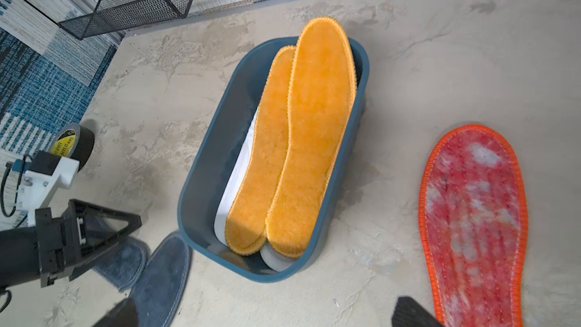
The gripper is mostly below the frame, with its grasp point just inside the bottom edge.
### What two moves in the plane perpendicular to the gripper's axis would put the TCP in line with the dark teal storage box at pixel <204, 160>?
7.6 cm left, 4.7 cm down

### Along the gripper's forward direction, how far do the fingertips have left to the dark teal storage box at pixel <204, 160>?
Around 22.2 cm

